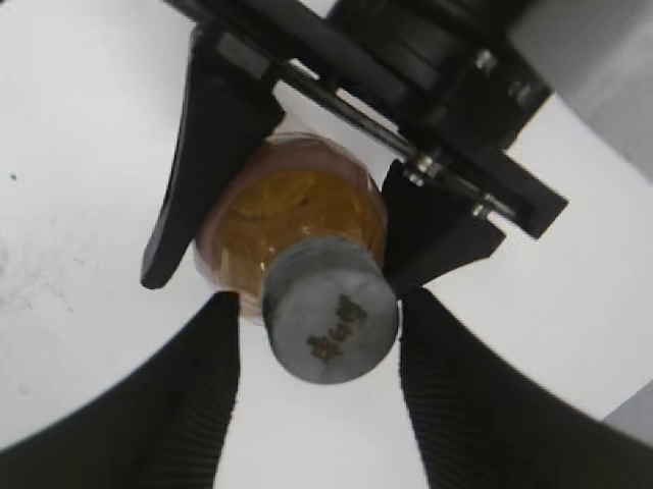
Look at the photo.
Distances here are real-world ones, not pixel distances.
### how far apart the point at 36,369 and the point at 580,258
39.7 centimeters

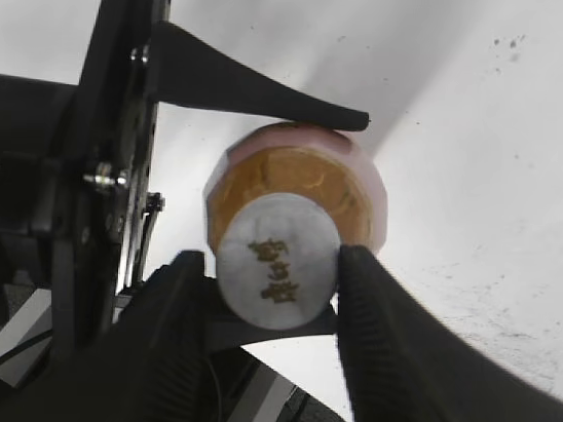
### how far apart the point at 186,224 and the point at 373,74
15.6 centimeters

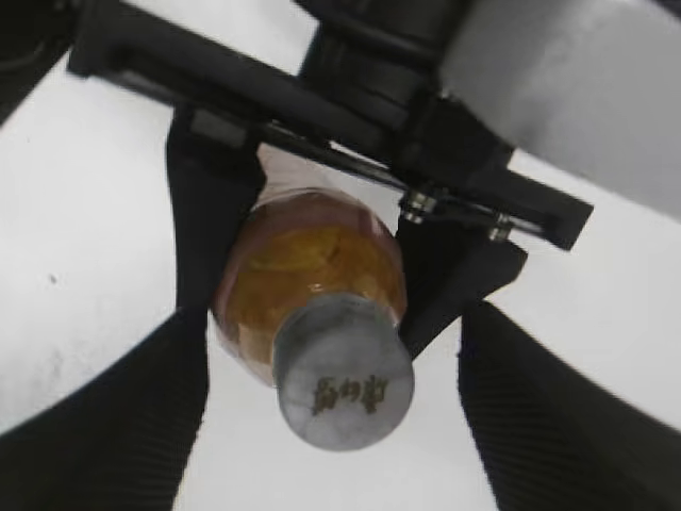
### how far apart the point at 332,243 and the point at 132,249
20.3 centimeters

